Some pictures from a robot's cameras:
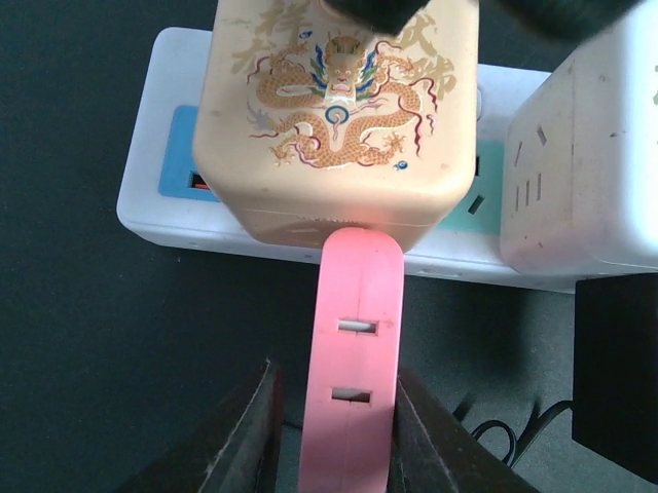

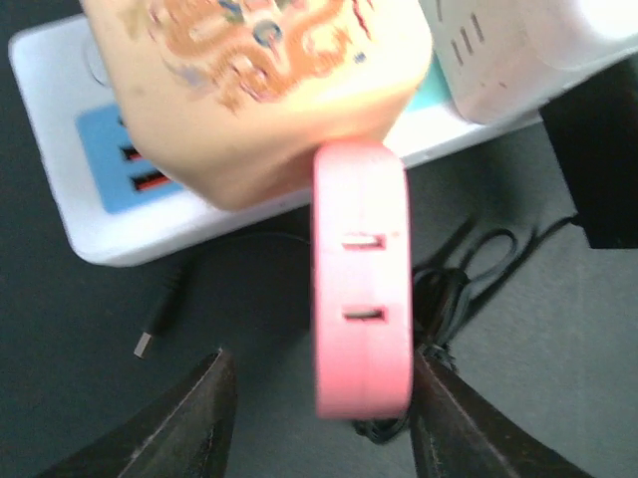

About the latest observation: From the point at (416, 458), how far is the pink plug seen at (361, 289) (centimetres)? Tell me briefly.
approx 3.9 cm
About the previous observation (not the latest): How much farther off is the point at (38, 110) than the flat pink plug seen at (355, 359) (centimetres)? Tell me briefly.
Depth difference is 9.3 cm.
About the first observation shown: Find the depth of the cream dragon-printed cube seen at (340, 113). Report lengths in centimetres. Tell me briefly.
The cream dragon-printed cube seen at (340, 113) sits about 7.9 cm away.
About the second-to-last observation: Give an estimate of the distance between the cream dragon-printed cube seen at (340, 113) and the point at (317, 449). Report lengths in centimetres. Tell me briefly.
That's roughly 6.5 cm.
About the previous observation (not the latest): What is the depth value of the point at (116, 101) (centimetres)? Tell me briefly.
I'd say 17.2 cm.
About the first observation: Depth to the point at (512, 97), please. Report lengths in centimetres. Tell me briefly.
Around 14.4 cm.
